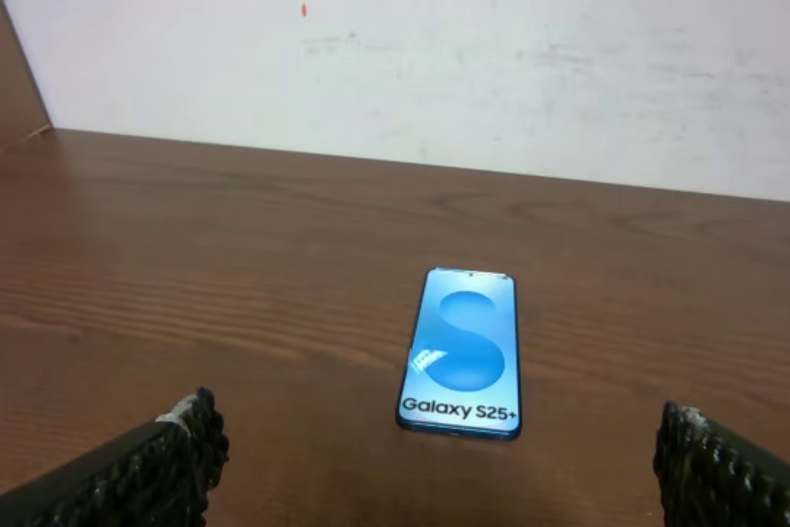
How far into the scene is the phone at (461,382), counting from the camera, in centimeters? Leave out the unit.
30.3
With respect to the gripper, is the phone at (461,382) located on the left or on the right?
right
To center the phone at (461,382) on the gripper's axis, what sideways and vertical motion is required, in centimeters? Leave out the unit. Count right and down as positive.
[1.1, 12.9]
